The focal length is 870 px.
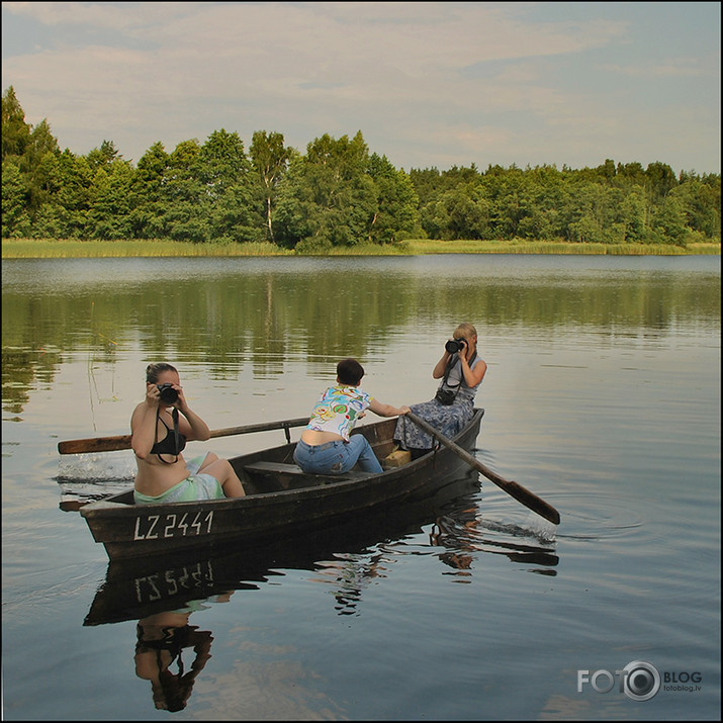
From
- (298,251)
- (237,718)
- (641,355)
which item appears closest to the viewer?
(237,718)

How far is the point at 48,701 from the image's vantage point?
437 centimetres

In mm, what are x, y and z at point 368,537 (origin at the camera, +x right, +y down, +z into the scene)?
(58, 1434, 7090)

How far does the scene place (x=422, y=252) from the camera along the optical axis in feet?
262

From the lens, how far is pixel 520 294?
31.1 metres

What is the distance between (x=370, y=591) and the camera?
19.2ft

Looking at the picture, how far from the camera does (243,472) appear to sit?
7555 millimetres

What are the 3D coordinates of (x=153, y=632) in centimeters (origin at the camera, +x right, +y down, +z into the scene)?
(-126, 165, 528)

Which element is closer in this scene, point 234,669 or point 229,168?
point 234,669

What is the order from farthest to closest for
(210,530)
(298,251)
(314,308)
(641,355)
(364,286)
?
(298,251)
(364,286)
(314,308)
(641,355)
(210,530)

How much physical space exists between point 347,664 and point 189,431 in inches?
89.6

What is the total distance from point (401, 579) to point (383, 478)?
1.44m

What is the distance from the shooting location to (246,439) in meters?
10.2

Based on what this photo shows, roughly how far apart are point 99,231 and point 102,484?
64397mm

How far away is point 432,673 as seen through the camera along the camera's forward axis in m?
4.69

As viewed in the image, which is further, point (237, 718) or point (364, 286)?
point (364, 286)

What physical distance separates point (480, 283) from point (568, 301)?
29.8 ft

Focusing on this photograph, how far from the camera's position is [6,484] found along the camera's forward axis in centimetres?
799

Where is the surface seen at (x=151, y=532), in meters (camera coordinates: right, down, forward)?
(-1.46, 1.18, 6.02)

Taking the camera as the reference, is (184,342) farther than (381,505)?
Yes

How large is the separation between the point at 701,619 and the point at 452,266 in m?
50.0

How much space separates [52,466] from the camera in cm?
867

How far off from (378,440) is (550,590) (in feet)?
11.6
